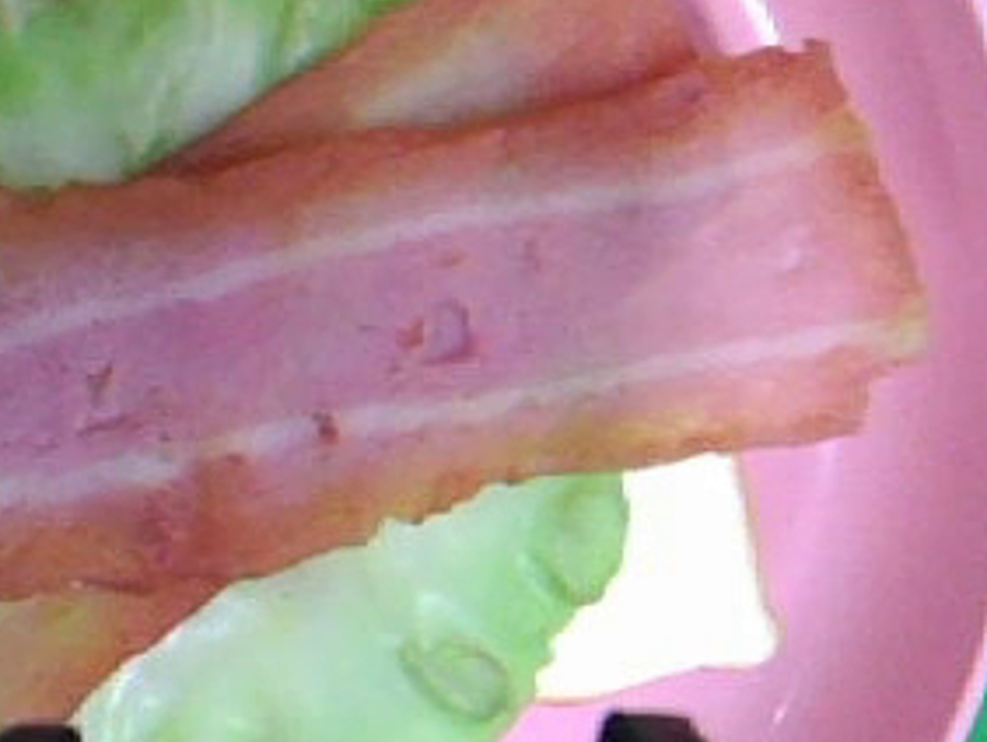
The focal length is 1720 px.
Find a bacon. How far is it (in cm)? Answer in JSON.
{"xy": [155, 379], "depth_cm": 18.2}
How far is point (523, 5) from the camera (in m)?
0.192
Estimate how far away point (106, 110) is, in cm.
18.1
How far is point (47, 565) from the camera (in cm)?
18.2
